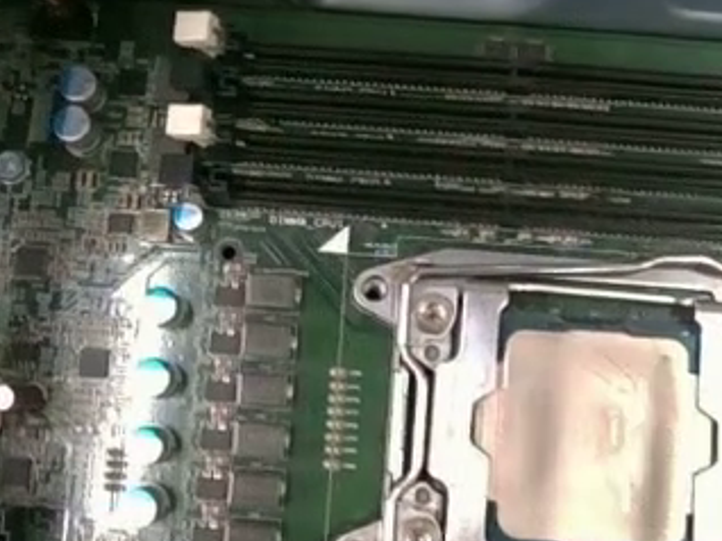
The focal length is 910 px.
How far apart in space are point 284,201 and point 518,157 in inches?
2.04

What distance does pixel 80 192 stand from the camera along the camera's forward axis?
0.651ft

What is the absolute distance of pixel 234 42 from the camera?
0.19 m

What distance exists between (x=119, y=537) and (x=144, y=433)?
2.4 centimetres

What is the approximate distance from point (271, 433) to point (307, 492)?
16mm

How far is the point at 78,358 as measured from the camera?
0.19m

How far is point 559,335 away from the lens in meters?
0.19

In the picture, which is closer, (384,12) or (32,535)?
(32,535)

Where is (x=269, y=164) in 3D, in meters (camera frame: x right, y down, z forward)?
(-0.020, -0.023, 0.197)

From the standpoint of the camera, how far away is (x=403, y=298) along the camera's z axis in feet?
0.62

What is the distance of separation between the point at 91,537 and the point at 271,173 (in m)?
0.09

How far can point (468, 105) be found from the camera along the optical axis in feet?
0.65

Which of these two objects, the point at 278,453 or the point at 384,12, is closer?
the point at 278,453

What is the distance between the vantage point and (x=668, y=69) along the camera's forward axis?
0.661ft

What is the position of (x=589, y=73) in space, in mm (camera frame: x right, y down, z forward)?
(51, -43, 200)

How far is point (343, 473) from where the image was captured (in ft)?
0.62

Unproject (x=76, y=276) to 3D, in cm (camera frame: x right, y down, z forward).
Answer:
(-6.2, 0.1, 19.5)

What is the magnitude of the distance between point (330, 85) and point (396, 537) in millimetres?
98

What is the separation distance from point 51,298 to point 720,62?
0.16 metres

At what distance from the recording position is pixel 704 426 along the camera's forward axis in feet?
0.60
